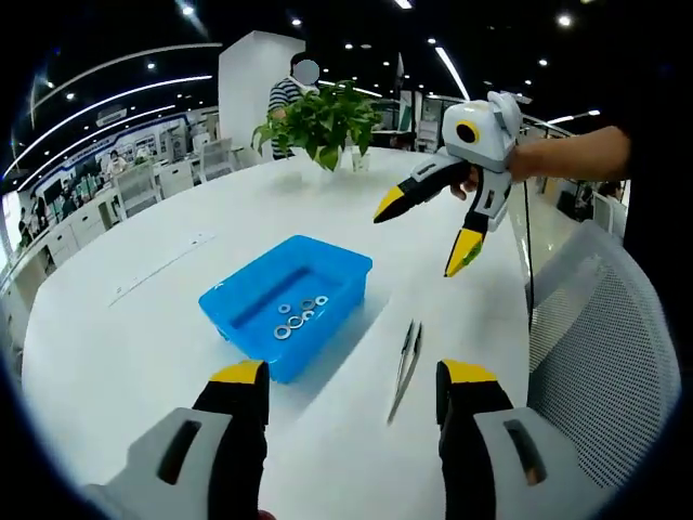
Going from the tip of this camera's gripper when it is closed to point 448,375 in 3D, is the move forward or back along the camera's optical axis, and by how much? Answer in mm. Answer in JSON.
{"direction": "back", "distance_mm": 27}

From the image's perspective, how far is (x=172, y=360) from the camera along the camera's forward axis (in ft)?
0.602

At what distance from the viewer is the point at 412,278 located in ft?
1.052

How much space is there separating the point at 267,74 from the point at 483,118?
3.452m

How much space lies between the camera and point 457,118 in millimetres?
177

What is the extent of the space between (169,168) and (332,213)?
7.673ft

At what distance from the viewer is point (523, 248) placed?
6.803 feet

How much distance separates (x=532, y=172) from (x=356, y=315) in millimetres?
290

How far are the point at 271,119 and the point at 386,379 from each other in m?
0.756

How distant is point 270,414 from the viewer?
158 millimetres

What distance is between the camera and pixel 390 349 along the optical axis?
0.732 ft

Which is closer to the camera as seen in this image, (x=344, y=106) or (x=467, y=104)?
(x=467, y=104)

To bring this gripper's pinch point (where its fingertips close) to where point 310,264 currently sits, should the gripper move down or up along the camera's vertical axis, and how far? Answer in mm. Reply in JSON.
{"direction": "up", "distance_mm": 53}

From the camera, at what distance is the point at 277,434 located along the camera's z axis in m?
0.142

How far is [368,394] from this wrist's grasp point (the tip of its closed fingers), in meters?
0.091

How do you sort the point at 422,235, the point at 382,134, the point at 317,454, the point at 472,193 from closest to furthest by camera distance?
the point at 317,454 → the point at 422,235 → the point at 472,193 → the point at 382,134

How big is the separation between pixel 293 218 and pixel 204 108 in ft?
18.227

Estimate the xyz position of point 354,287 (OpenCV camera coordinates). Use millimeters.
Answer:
(4, 29, 245)

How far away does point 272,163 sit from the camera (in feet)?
3.717

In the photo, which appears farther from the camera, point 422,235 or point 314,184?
point 314,184

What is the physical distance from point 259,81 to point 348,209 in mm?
3134

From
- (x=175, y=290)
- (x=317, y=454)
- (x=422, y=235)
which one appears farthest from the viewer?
(x=422, y=235)

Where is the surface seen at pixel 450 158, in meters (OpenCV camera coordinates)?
(0.117, -0.120, 0.231)

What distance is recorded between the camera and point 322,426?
6.04 inches

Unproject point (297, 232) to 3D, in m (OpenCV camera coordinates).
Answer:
(-0.105, -0.056, 0.434)

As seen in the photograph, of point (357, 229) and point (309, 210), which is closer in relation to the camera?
point (357, 229)

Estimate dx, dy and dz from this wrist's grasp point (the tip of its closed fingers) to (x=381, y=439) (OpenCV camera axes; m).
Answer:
(0.021, 0.087, 0.028)
